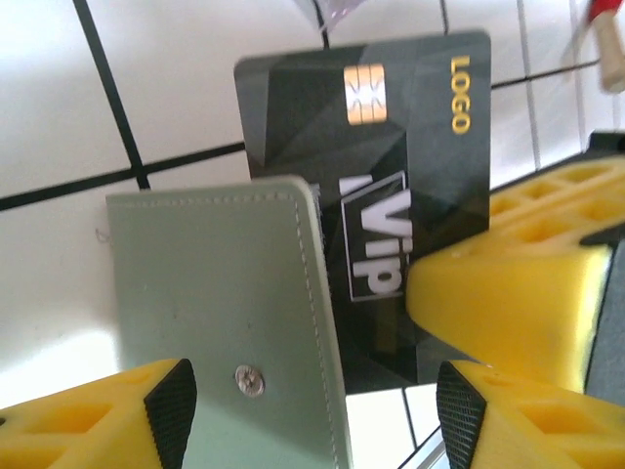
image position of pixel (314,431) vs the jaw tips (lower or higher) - lower
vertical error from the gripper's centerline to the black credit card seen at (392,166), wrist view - up 5 cm
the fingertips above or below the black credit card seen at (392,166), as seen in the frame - below
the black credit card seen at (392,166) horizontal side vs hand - right
